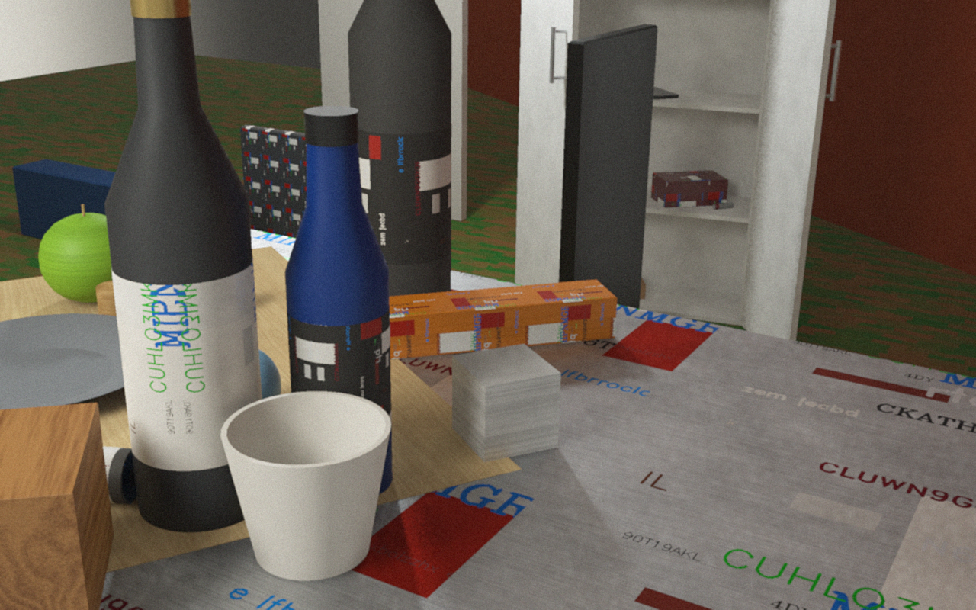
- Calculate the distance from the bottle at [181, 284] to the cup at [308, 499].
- 13 centimeters.
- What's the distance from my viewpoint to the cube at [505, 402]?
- 71 centimeters.
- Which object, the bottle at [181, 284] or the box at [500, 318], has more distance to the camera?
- The box.
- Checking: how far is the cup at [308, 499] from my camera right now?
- 56 centimeters.
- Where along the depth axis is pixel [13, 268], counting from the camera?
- 296 centimeters.
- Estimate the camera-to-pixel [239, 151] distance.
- 431 centimeters.
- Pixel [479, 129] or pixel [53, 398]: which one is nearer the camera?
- Pixel [53, 398].
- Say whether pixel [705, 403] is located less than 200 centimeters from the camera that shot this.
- Yes.
